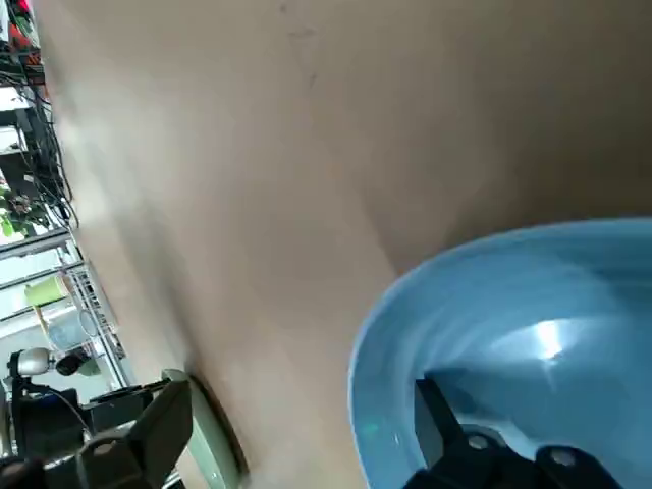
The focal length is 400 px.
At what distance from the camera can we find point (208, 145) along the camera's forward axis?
0.792ft

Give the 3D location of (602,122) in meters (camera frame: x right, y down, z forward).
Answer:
(0.058, -0.026, 0.083)

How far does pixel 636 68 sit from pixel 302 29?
0.351 feet

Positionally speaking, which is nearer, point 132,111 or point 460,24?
point 460,24

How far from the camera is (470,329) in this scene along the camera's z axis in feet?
0.408

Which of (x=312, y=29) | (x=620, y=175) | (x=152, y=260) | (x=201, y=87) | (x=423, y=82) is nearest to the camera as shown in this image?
(x=620, y=175)

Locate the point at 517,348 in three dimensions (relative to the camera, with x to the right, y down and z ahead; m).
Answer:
(0.056, 0.030, 0.116)

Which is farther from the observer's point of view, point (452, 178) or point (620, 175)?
point (452, 178)

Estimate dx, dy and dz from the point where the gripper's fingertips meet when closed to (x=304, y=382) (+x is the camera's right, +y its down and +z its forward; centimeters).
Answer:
(-0.6, 3.1, 9.2)

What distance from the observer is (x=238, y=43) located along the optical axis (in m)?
0.179

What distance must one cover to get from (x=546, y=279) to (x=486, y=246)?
17mm

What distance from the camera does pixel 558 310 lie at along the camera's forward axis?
4.04 inches

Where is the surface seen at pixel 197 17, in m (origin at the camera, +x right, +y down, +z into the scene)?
(-0.067, -0.117, 0.201)

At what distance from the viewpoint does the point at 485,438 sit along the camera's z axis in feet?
0.318

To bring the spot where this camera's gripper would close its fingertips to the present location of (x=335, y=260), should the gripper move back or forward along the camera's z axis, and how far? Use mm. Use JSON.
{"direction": "forward", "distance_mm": 20}

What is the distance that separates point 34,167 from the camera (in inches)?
42.10

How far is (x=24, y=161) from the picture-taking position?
107.8 cm

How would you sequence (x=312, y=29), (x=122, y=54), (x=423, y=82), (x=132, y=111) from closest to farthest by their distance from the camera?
(x=423, y=82), (x=312, y=29), (x=122, y=54), (x=132, y=111)

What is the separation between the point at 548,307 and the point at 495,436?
1.43 inches

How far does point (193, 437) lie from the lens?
0.482 m

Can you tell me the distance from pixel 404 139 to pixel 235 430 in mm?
414

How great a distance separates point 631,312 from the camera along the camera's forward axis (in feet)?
0.296

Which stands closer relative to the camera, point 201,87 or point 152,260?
point 201,87

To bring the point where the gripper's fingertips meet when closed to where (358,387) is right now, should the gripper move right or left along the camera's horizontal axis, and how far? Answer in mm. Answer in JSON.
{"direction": "right", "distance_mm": 20}

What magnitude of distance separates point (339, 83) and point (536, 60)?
6.8 cm

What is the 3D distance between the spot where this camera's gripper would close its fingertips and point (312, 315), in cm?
5.7

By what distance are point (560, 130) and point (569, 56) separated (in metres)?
0.015
